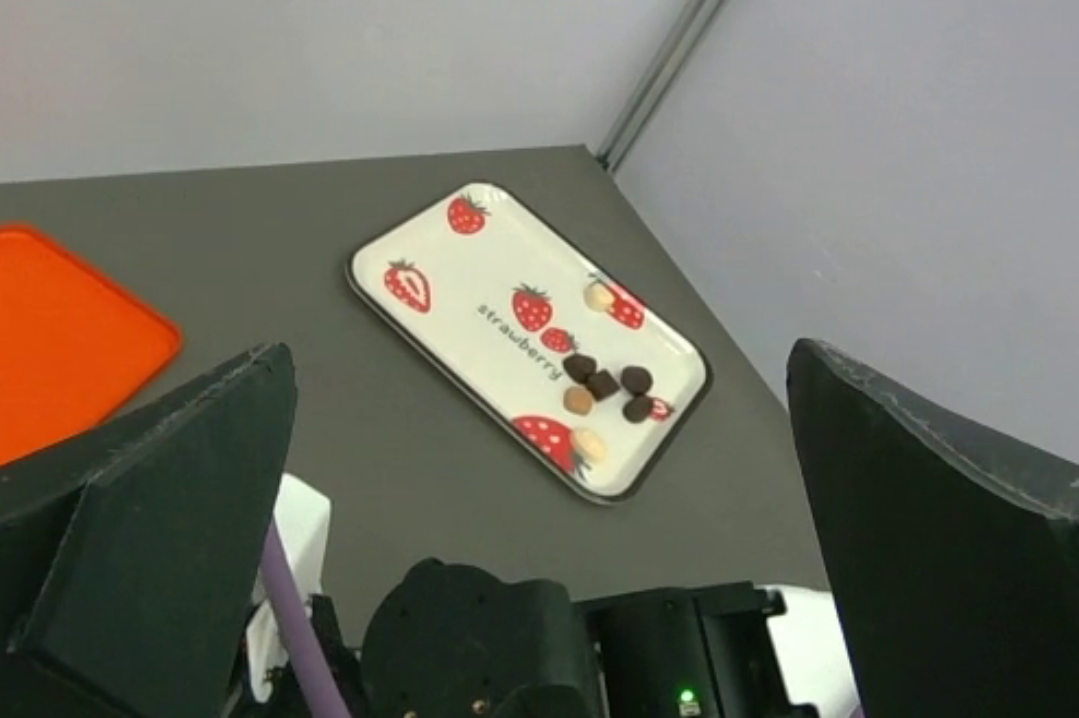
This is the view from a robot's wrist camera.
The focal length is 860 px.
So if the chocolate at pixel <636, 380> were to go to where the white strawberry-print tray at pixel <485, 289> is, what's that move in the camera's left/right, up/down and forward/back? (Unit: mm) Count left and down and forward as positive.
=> (155, -93, 22)
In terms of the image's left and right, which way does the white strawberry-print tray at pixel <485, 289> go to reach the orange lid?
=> left
